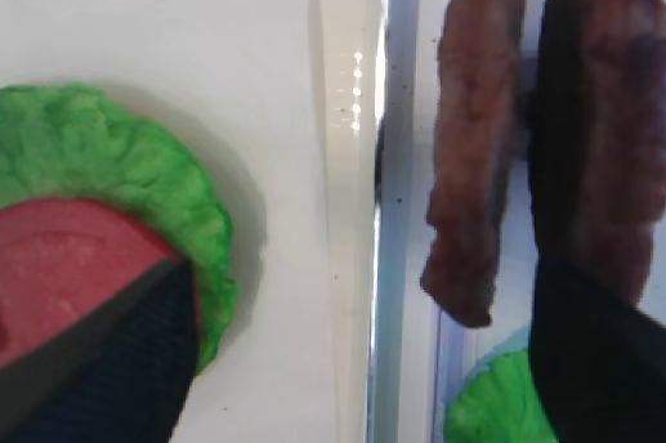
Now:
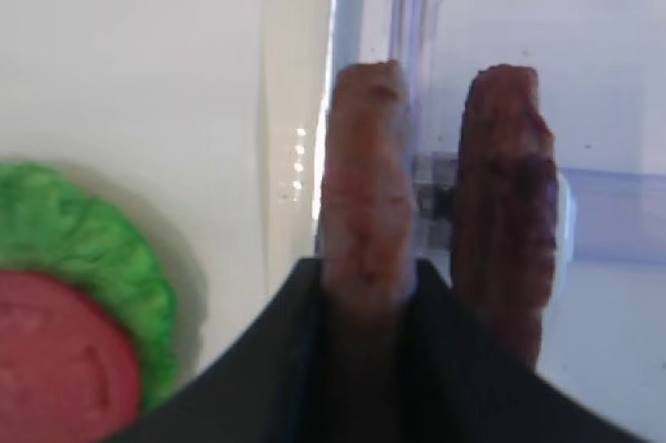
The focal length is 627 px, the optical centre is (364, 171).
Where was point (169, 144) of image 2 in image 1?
[216, 60]
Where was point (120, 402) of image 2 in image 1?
hidden
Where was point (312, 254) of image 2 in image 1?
[374, 174]
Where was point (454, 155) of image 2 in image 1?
[531, 53]
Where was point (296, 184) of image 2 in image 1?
[355, 99]
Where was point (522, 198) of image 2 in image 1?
[634, 89]
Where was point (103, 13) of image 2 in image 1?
out of view
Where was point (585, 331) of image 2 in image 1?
out of view
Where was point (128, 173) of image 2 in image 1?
[175, 93]
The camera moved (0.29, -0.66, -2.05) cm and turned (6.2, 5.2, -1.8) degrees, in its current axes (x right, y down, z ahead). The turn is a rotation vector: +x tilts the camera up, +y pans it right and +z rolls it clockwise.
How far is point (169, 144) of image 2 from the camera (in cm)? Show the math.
Same point in image 1: (216, 60)
Lens distortion: small
With the camera's turn undone = (216, 60) rotated by (-6.2, -5.2, 1.8) degrees = (159, 121)
Disparity in y = 121 - 144 = -23 px
Pixels from centre = 121 - 171 = -50 px
Depth = (focal length × move down - pixels from centre × move ahead) / disparity = (627 × (-0.66) - (-50) × (-2.05)) / (-23) = (-413.82 - 102.5) / (-23) = -516.32 / (-23) = 22.4 cm
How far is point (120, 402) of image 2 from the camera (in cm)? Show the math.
Same point in image 1: hidden, so can't triangulate
Estimated depth ≈ 20.9 cm
